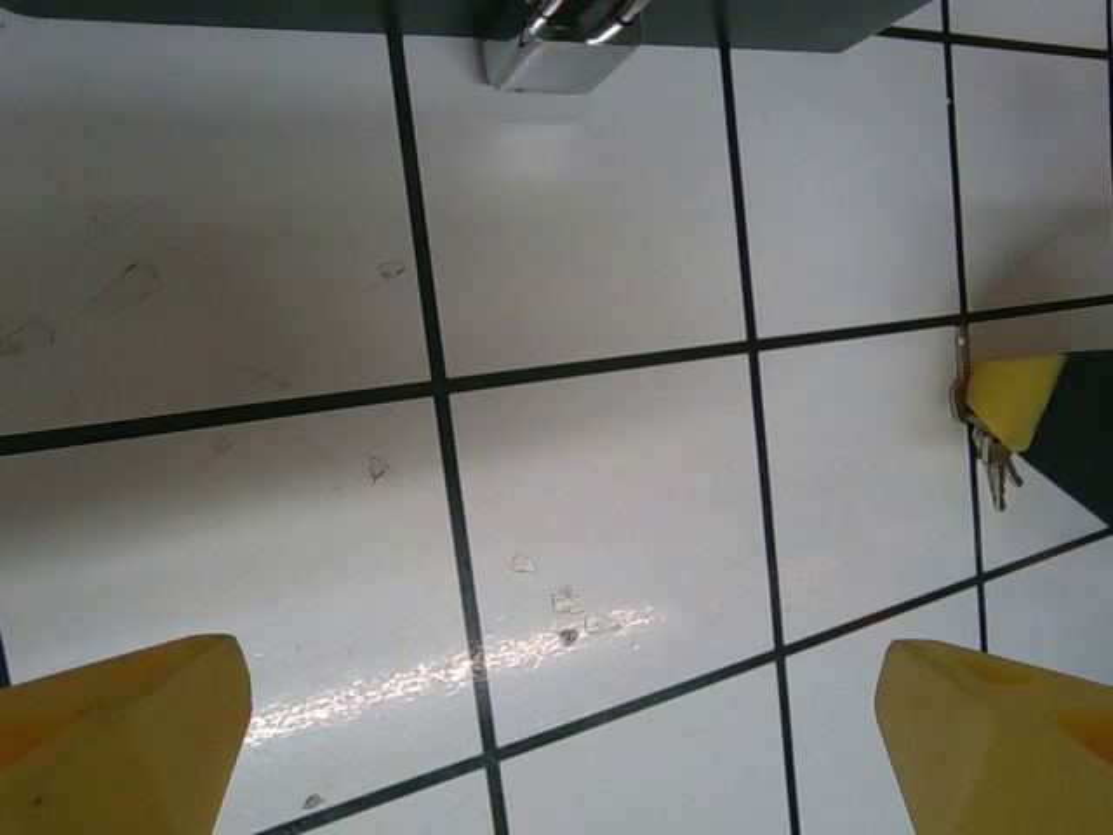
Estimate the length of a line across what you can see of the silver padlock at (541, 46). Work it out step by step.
Real size: about 3.7 cm
Edge pixels: (484, 46), (637, 46)
Apparent size = 637 - 484 = 153 px
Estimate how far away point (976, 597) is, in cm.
26.2
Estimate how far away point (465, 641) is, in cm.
17.9
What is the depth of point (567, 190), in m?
0.186
